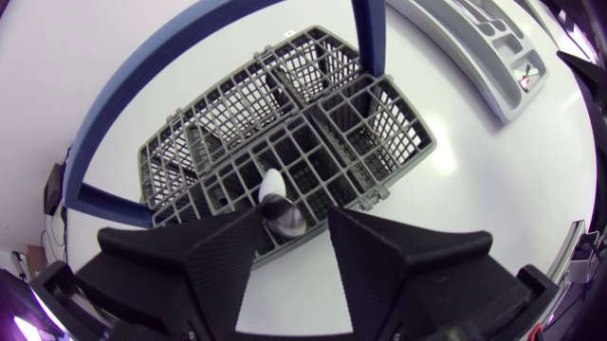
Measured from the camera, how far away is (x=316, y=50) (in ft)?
0.556

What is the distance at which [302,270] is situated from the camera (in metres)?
0.220

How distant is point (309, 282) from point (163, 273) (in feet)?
0.708

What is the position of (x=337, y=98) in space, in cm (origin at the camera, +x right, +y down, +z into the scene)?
(3.0, -4.0, 14.6)

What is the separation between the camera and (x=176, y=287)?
0.036 m

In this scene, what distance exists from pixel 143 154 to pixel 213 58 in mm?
270

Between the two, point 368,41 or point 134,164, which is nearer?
point 368,41

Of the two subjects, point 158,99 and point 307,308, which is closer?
point 307,308

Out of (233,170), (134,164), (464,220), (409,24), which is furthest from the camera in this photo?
(134,164)

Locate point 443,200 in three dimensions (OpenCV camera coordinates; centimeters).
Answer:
(17.6, 5.4, 20.6)

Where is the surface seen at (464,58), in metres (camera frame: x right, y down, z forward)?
(0.243, -0.138, 0.213)

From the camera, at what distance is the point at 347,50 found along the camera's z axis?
0.158 m

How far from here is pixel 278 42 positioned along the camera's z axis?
339 mm

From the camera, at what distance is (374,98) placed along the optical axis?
139mm

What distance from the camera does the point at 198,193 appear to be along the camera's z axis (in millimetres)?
151

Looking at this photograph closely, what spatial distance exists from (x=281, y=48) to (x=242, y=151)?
0.093 metres

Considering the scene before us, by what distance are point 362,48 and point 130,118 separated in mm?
493

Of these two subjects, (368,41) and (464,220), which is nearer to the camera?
(368,41)

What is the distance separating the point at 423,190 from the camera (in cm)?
21.6

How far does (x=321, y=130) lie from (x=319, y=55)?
0.074 metres

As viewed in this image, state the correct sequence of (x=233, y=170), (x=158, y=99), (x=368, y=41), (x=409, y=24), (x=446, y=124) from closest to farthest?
(x=368, y=41)
(x=233, y=170)
(x=446, y=124)
(x=409, y=24)
(x=158, y=99)

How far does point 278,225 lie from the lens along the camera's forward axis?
104 mm

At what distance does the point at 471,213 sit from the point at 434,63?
0.226 meters
